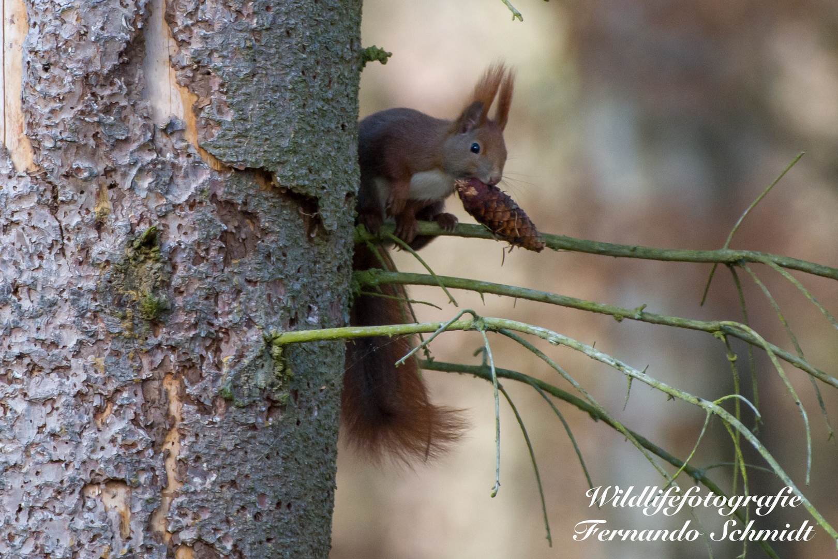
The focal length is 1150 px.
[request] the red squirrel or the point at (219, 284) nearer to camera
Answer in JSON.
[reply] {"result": "point at (219, 284)"}
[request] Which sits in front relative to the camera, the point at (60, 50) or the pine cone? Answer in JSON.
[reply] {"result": "point at (60, 50)"}
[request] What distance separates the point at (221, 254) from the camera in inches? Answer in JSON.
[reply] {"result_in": 25.9}
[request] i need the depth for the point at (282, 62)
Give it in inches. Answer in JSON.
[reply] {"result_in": 26.4}
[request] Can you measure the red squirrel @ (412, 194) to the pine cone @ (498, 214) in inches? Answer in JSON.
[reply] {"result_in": 9.2}
